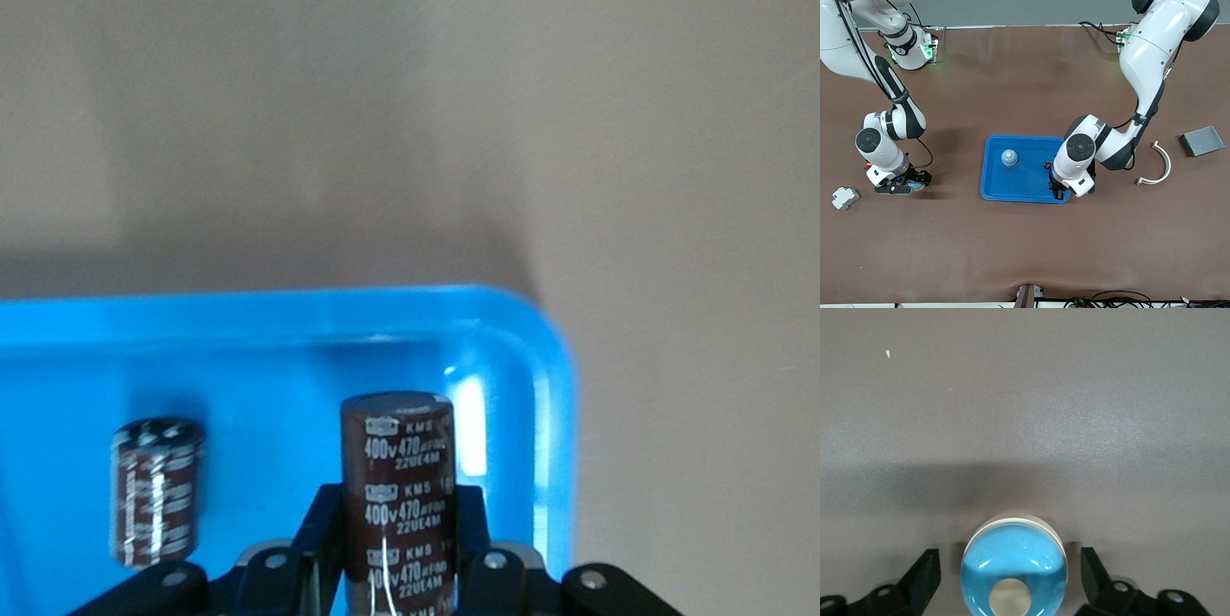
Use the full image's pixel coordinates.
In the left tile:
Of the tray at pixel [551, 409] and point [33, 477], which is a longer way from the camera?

point [33, 477]

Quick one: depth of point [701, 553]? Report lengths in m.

0.224 m

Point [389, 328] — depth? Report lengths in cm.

17.5 cm

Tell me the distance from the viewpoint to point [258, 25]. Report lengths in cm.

18.8 cm

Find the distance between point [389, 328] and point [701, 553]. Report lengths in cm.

16.8 cm

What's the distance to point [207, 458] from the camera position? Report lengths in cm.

21.6 cm

